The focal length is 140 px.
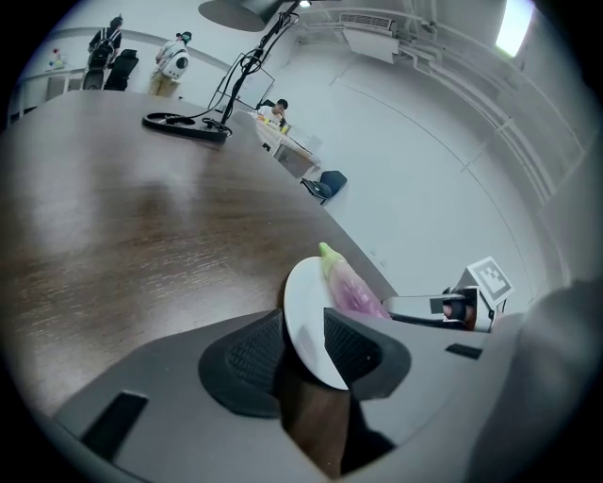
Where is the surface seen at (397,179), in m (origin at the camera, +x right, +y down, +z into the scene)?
(1.260, -0.819, 1.627)

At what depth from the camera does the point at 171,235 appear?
0.322 ft

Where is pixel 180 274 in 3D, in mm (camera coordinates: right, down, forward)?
(-92, 26, 86)

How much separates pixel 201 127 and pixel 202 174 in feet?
0.618

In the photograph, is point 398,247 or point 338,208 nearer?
point 398,247

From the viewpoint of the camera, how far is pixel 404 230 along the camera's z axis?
168.8cm

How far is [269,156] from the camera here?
1.421 ft

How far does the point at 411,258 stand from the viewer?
1687 mm

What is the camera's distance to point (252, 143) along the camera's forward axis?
1.400 ft

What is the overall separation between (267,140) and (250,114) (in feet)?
1.101

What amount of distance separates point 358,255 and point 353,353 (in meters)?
0.277

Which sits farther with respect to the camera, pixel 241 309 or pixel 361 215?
pixel 361 215

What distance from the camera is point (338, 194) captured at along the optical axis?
81.22 inches

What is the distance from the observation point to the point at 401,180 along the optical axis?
5.240 feet

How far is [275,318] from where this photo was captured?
0.284 ft

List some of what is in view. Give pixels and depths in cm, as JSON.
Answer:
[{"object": "eggplant", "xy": [356, 293], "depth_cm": 13.2}]

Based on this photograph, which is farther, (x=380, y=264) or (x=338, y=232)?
(x=380, y=264)

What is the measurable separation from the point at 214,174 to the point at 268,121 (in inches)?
82.34
